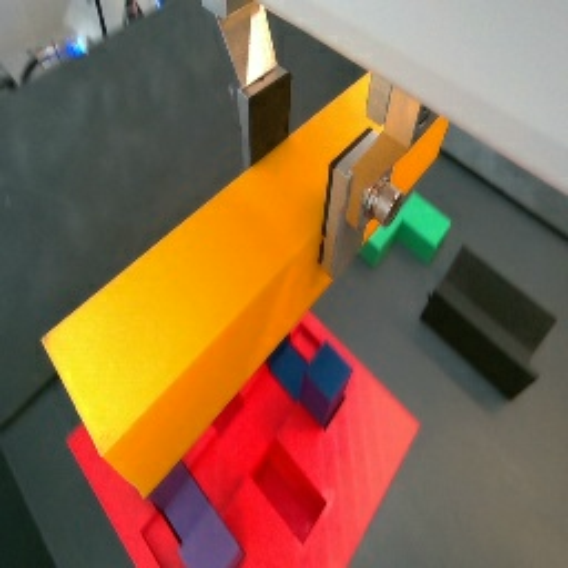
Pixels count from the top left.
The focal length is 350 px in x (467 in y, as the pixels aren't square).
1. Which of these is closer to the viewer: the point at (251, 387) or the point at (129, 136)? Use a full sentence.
Looking at the point at (251, 387) and the point at (129, 136), the camera sits closer to the point at (251, 387).
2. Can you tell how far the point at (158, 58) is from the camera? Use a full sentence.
By my estimate, the point at (158, 58) is 17.0 in from the camera.
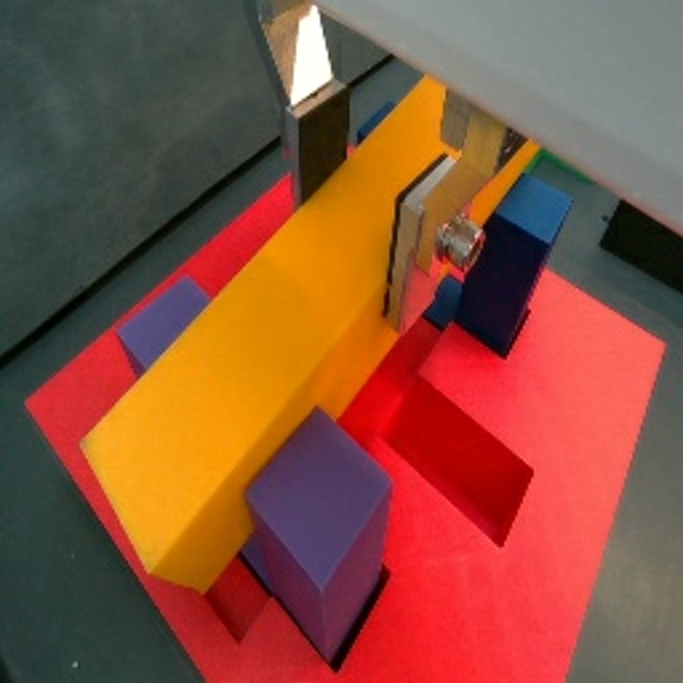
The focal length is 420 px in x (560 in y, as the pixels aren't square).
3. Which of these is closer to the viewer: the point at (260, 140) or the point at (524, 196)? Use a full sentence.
Looking at the point at (260, 140) and the point at (524, 196), the camera sits closer to the point at (524, 196).
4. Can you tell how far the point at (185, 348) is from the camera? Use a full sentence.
By my estimate, the point at (185, 348) is 4.8 in from the camera.
